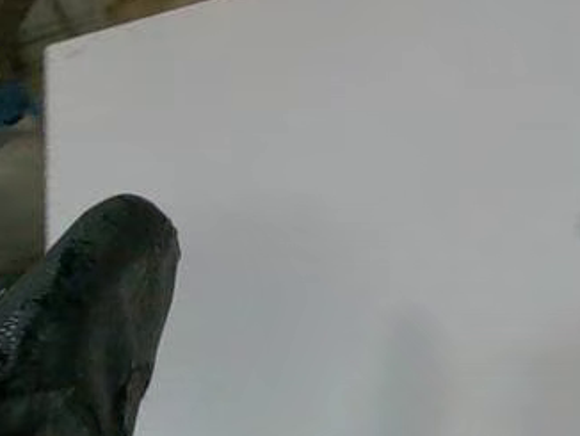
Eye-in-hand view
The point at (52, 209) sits 37.6 cm from the camera.
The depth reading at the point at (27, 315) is 7.0 cm.
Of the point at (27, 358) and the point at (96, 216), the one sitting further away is the point at (96, 216).
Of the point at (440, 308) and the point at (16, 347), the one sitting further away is the point at (440, 308).
